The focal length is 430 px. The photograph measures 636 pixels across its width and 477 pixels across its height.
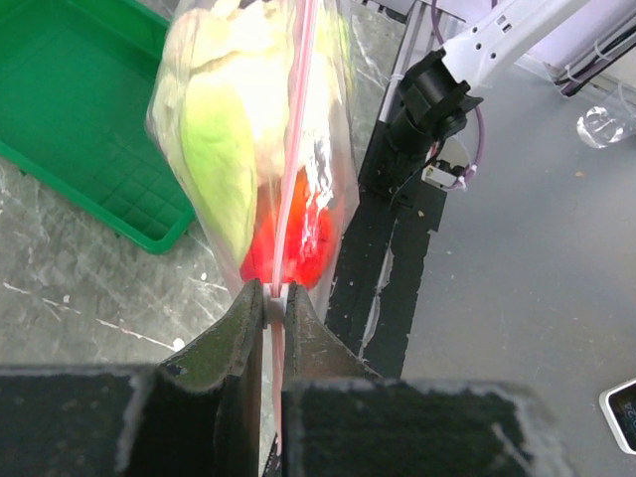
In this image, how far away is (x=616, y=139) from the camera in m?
0.709

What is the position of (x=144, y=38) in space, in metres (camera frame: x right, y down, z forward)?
(-0.221, -0.255, 0.534)

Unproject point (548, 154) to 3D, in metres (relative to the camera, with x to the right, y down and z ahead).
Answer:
(0.363, -0.133, 0.693)

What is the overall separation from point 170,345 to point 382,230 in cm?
29.3

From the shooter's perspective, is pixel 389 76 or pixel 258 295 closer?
pixel 258 295

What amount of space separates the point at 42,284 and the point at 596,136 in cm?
82.3

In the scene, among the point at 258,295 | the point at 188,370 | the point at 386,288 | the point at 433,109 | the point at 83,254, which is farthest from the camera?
the point at 386,288

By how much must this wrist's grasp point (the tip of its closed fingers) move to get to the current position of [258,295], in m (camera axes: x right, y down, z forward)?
(-0.004, -0.001, -0.021)

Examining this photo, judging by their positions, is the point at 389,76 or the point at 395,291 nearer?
the point at 395,291

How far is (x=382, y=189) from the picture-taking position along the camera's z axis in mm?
575

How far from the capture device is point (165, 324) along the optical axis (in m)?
0.451

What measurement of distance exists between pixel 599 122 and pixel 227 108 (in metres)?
0.746

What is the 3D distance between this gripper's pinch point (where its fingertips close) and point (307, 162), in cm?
4.8

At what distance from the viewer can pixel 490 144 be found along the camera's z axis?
665mm

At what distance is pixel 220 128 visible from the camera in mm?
174

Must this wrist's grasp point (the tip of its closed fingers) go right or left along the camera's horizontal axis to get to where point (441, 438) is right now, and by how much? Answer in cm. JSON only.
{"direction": "right", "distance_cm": 2.2}

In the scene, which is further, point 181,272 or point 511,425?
point 181,272

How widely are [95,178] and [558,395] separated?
0.625m

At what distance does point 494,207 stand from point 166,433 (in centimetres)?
65.0

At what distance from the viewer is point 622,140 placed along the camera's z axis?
2.473 ft

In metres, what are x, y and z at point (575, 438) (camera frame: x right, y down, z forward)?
(0.318, 0.247, 0.539)

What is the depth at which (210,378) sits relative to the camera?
0.072 metres

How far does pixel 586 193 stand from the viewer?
687 millimetres

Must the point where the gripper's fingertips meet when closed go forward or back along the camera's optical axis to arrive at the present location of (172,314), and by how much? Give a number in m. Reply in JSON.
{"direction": "forward", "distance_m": 0.307}

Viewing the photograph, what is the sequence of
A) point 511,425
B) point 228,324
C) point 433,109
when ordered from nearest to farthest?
point 511,425 → point 228,324 → point 433,109

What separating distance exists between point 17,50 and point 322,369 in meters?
0.623

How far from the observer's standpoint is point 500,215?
624 millimetres
